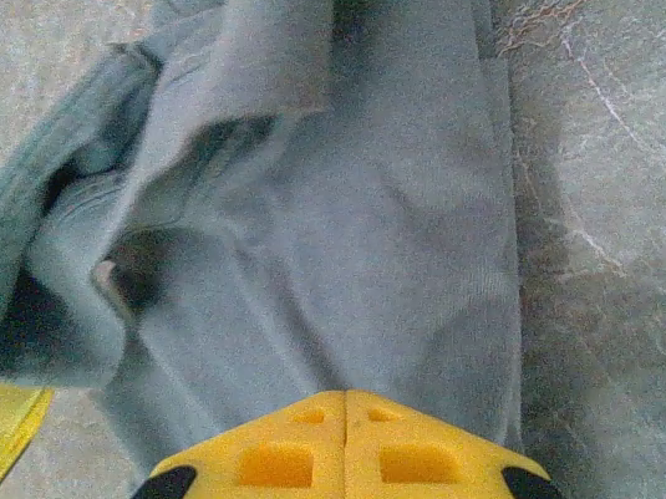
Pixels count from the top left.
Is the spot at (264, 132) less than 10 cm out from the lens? No.
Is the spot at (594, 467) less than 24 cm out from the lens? Yes.
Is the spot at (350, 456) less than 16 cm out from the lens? Yes.
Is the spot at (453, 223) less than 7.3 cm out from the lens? No.
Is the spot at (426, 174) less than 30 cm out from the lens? Yes.
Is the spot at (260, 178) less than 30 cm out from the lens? Yes.
